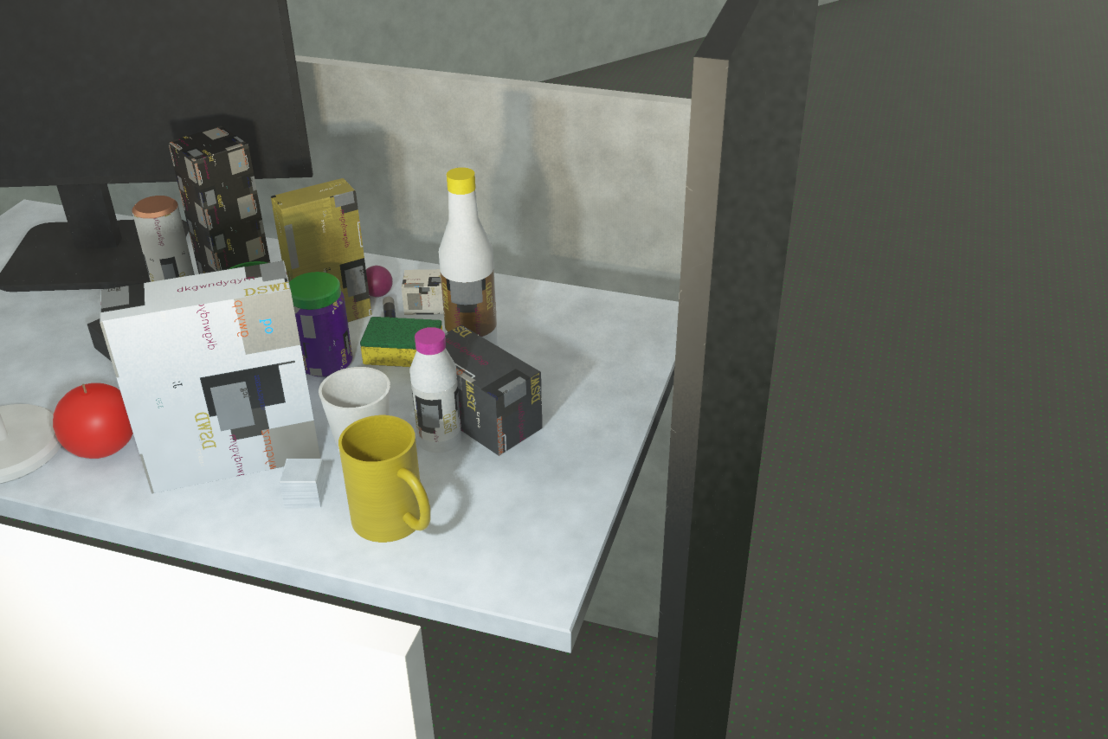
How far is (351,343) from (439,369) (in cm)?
25.5

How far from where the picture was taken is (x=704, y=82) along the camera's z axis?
65.2 cm

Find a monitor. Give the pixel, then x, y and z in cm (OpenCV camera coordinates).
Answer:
(124, 110), at (-53.1, -32.0, 139.4)

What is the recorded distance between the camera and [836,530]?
2282mm

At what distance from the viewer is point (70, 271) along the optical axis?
4.821 feet

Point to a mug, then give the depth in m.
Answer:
[383, 482], 1.033 m

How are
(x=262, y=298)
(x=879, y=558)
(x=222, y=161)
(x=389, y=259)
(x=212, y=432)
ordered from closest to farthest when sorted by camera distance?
(x=262, y=298), (x=212, y=432), (x=222, y=161), (x=389, y=259), (x=879, y=558)

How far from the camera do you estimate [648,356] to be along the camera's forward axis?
4.318ft

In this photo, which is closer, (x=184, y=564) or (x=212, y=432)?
(x=212, y=432)

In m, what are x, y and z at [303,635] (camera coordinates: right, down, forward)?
(-0.126, 0.134, 0.568)

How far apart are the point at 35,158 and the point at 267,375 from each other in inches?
22.40

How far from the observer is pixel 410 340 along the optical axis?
4.242ft

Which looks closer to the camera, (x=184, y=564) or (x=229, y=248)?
(x=229, y=248)

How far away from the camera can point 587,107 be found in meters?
1.50

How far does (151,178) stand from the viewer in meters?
1.45

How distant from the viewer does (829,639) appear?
2055mm

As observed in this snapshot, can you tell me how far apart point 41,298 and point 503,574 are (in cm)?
77.3

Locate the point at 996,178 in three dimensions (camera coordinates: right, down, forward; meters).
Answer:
(1.378, -0.594, 3.516)
